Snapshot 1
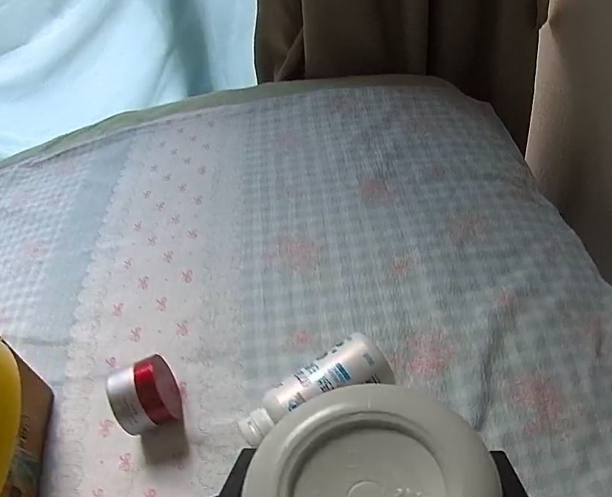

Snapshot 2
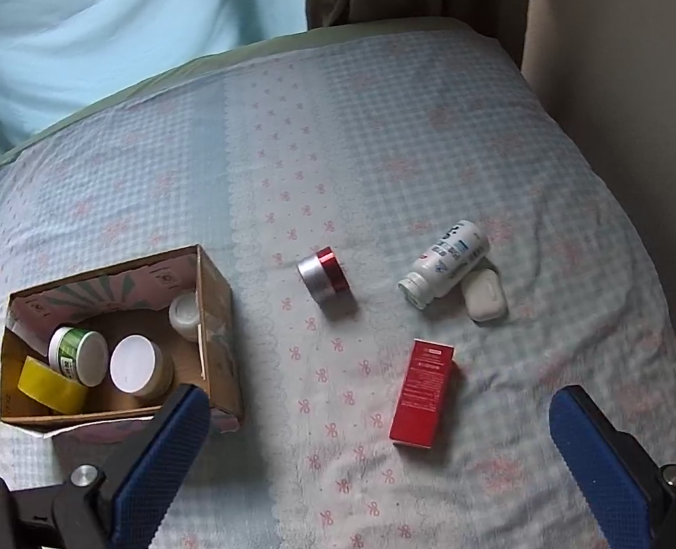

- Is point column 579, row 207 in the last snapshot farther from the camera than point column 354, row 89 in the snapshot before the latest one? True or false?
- False.
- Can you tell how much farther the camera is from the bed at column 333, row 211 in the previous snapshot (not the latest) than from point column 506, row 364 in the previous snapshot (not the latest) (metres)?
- 0.158 meters.
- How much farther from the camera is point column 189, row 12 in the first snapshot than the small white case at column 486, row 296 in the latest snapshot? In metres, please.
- 0.435 meters.
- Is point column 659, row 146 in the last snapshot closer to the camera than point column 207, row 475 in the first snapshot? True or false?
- False.
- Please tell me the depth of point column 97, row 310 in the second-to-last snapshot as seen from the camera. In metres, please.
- 0.420 meters.
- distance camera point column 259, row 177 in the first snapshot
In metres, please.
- 0.535 meters.
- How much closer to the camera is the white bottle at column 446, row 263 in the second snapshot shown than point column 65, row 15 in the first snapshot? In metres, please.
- 0.380 meters.
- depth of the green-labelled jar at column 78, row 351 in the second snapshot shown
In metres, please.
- 0.397 meters.
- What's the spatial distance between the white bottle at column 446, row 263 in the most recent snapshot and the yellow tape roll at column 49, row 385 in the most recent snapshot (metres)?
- 0.475 meters.
